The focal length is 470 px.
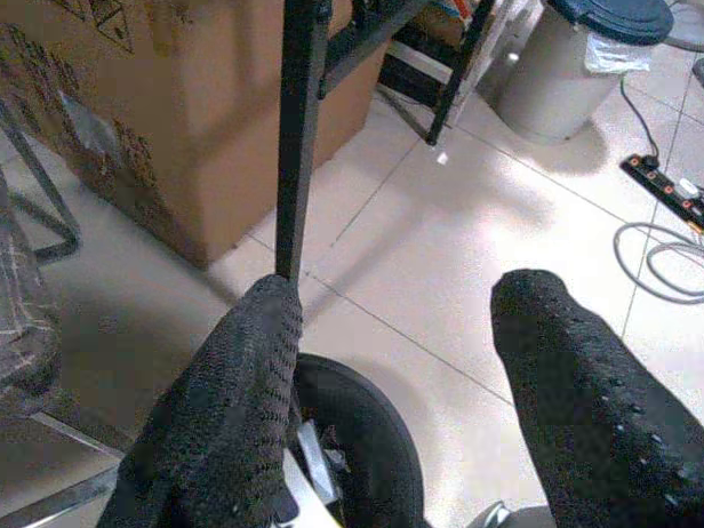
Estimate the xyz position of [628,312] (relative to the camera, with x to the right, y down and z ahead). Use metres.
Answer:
(0.541, 0.096, 0.900)

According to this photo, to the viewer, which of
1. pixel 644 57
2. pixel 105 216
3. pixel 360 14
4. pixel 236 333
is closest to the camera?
pixel 236 333

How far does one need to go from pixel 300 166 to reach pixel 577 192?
2.727 feet

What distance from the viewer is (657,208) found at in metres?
1.036

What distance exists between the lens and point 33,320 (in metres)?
0.291

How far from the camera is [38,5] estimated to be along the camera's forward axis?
1.548ft

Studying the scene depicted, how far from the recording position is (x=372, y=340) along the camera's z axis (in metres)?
0.770

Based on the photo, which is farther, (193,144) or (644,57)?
(644,57)

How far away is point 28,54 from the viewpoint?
22.06 inches

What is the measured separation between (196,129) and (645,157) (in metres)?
1.061

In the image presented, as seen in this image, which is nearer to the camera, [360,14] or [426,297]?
[360,14]

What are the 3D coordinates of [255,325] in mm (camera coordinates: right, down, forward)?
(-16, 10, 76)

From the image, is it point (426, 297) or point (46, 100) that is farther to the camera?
point (426, 297)

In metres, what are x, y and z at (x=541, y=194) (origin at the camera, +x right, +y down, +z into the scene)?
(0.406, -0.148, 0.988)

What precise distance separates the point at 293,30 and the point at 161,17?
0.168 metres

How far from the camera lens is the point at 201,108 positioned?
1.569 ft

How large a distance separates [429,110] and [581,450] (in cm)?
104.6

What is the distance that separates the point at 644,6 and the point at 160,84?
2.970 feet

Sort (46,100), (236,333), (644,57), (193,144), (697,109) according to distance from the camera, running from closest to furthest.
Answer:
(236,333)
(193,144)
(46,100)
(644,57)
(697,109)

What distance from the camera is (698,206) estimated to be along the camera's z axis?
1057 mm

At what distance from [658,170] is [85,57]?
120.2cm

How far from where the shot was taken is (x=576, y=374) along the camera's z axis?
6.8 cm

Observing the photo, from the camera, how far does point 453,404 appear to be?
74.3 centimetres
